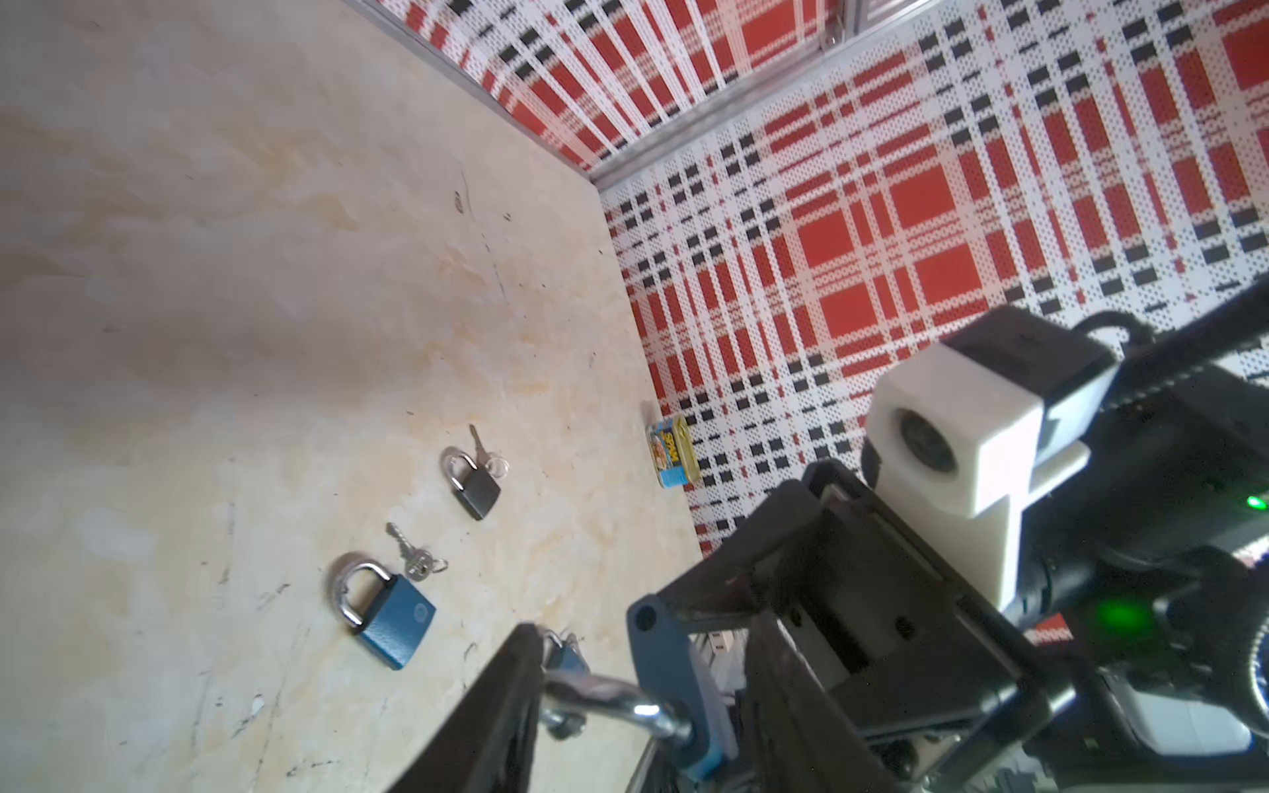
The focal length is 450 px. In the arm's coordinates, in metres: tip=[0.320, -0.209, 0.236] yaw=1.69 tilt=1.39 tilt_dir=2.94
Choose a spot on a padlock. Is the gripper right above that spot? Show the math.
Padlock: at (394, 623)
Where the gripper would land: (146, 739)
Offset right in the image ≈ 0.079 m
Offset up in the image ≈ 0.057 m
Image right, in the arm's axes = (cos(yaw), sin(yaw)) = (cos(1.69), sin(1.69)) = (-0.119, 0.993)
Image up, in the arm's axes = (-sin(yaw), cos(yaw)) = (-0.993, -0.119)
Move = offset right × image right + offset up × image up = 0.079 × (-0.119, 0.993) + 0.057 × (-0.993, -0.119) = (-0.066, 0.072) m
New position = tip + move = (0.320, -0.209) + (-0.066, 0.072) = (0.254, -0.137) m
Length of the move = √((-0.066)² + 0.072²) = 0.098 m
Lined up (within 0.02 m)? 0.098 ≥ 0.02, so no
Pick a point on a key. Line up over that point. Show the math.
Key: at (420, 563)
Where the gripper would land: (146, 739)
Offset right in the image ≈ 0.091 m
Offset up in the image ≈ 0.097 m
Image right, in the arm's axes = (cos(yaw), sin(yaw)) = (cos(1.69), sin(1.69)) = (-0.119, 0.993)
Image up, in the arm's axes = (-sin(yaw), cos(yaw)) = (-0.993, -0.119)
Move = offset right × image right + offset up × image up = 0.091 × (-0.119, 0.993) + 0.097 × (-0.993, -0.119) = (-0.107, 0.079) m
New position = tip + move = (0.320, -0.209) + (-0.107, 0.079) = (0.213, -0.130) m
Length of the move = √((-0.107)² + 0.079²) = 0.133 m
Lined up before the move (within 0.02 m)? 0.133 ≥ 0.02, so no
